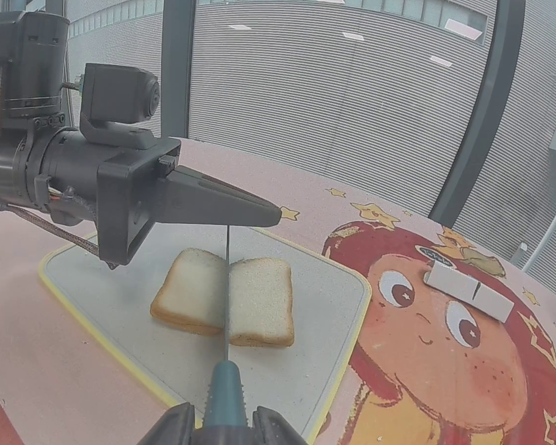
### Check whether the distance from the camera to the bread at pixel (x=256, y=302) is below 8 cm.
No

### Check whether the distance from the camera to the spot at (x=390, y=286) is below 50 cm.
Yes

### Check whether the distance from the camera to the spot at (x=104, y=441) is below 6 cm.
No

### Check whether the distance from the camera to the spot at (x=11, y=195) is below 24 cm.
Yes

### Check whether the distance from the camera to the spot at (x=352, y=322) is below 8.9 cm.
No

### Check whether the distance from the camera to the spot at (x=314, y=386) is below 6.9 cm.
No

